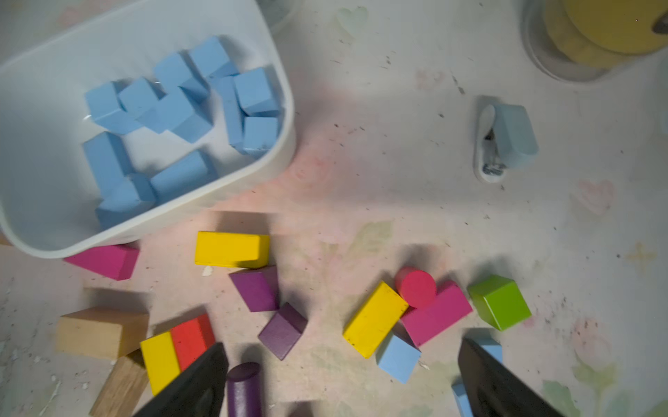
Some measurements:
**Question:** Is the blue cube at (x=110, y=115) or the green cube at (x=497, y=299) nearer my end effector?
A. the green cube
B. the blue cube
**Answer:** A.

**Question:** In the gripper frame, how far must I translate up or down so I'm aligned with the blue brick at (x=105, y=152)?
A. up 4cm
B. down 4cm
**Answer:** A.

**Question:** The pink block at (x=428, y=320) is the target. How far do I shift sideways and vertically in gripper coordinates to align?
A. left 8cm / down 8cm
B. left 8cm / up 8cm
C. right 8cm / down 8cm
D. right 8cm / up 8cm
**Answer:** C.

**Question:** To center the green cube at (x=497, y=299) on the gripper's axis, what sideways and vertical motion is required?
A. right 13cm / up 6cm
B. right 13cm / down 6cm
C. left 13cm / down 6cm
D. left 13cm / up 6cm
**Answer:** B.

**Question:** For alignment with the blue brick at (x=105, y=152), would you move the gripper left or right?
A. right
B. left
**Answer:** B.

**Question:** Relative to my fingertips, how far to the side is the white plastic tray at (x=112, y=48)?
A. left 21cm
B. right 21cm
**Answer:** A.

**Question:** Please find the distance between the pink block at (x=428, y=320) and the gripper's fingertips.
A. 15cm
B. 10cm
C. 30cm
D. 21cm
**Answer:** A.

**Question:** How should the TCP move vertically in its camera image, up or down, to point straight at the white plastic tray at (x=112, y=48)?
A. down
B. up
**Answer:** B.

